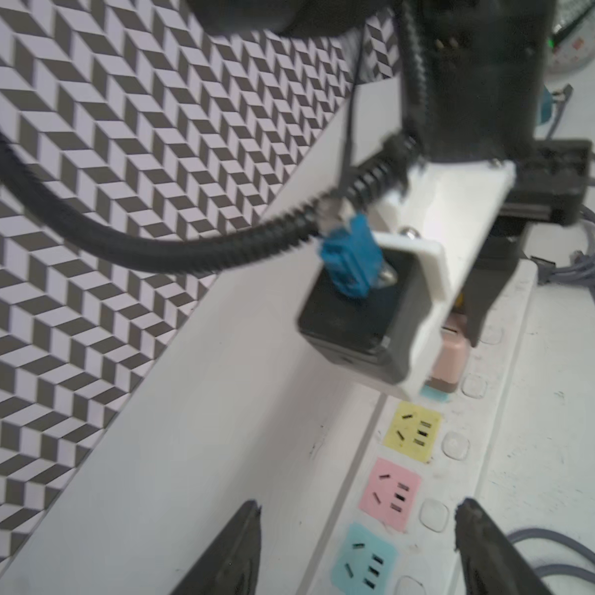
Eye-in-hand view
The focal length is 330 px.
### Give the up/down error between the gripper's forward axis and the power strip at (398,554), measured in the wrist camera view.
Offset is 13.2 centimeters down.

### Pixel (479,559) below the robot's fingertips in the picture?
Yes.

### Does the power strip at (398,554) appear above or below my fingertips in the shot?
The power strip at (398,554) appears below the fingertips in the shot.

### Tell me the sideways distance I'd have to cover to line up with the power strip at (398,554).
Probably 3.4 centimeters right.

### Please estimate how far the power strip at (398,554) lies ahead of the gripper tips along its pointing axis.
The power strip at (398,554) is 6.5 centimeters ahead.

